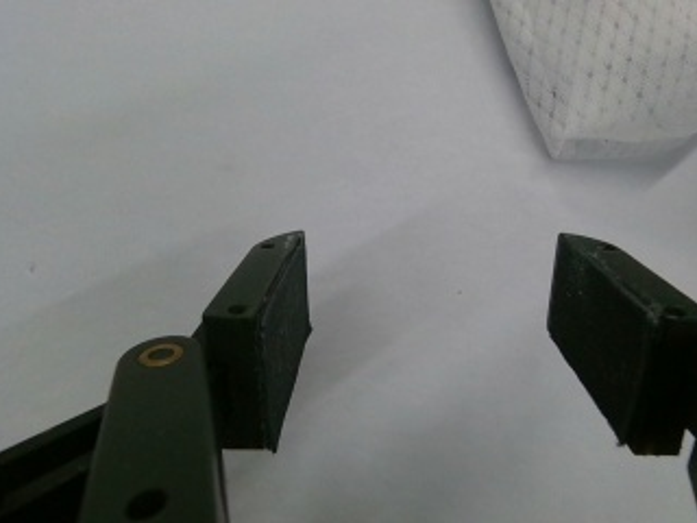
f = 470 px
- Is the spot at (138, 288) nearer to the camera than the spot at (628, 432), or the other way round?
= spot at (628, 432)
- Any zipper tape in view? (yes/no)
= no
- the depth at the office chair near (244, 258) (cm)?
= office chair not found
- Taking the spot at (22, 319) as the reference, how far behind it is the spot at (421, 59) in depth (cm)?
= 6.0
